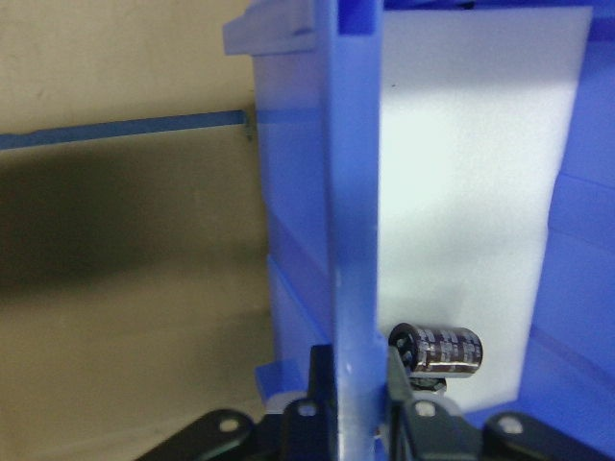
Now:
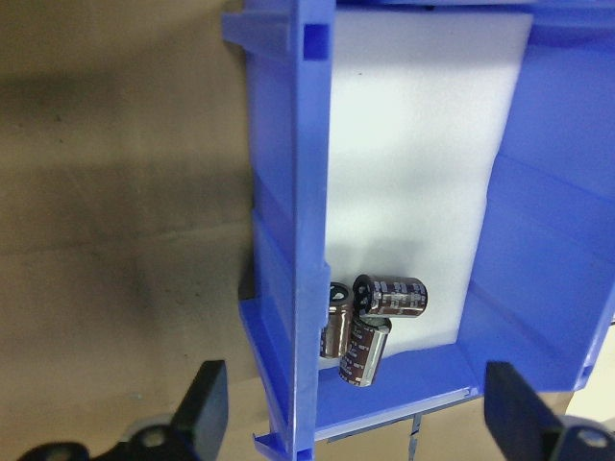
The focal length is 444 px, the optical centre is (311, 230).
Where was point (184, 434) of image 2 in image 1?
on the gripper
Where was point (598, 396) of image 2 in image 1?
out of view
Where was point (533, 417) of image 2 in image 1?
on the gripper
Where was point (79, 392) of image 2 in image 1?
out of view
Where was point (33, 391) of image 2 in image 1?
out of view
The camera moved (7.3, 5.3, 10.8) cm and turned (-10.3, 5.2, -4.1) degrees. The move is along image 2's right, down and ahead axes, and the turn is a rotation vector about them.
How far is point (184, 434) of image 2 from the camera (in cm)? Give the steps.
Match in image 1: it moves with the camera, so can't triangulate
Depth ≈ 10.7 cm
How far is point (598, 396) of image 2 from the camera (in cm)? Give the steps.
Match in image 1: out of view, so can't triangulate
Depth ≈ 45.5 cm
